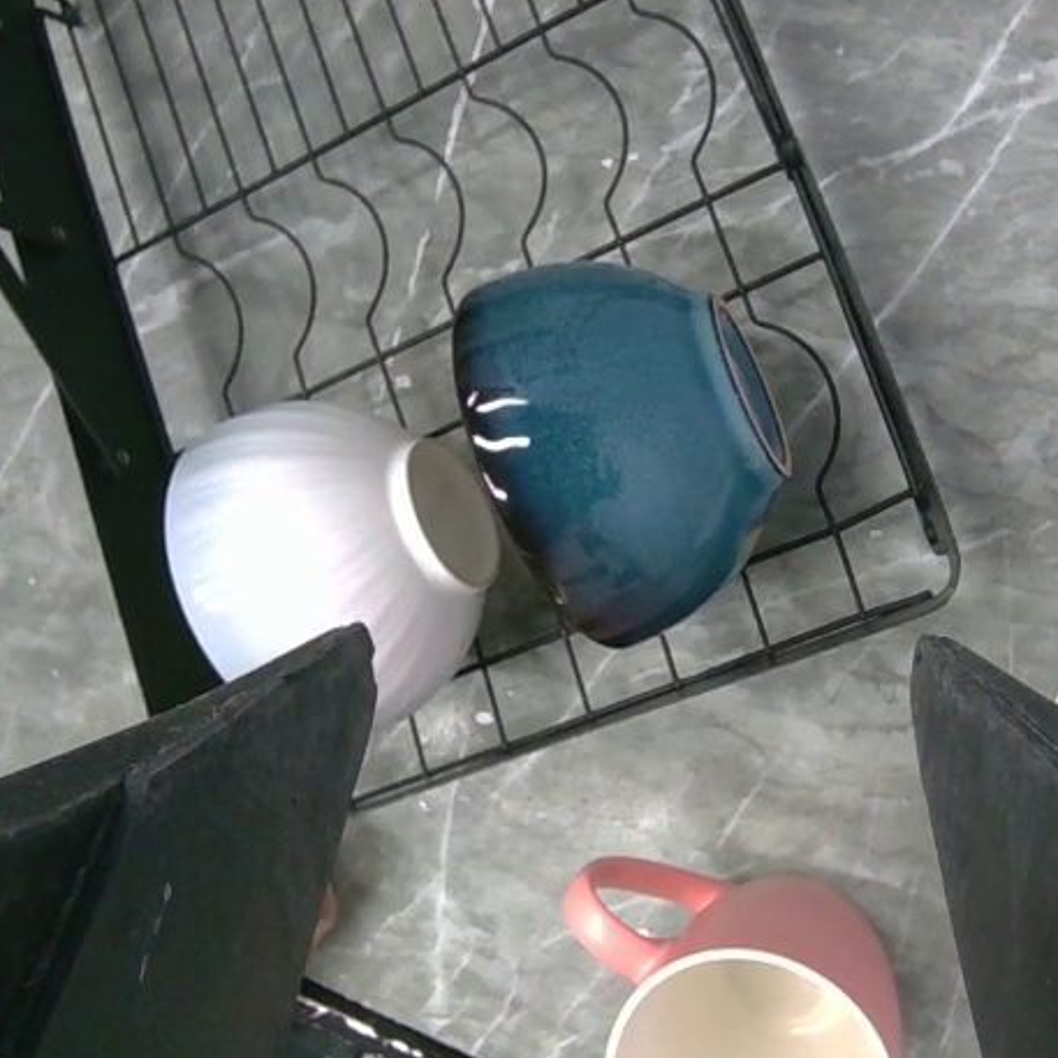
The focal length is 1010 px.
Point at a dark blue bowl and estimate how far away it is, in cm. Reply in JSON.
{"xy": [619, 413], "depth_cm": 27.3}
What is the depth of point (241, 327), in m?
0.437
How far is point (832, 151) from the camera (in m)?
0.377
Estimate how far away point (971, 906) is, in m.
0.116
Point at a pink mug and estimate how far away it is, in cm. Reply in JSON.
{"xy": [762, 1003], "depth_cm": 36.1}
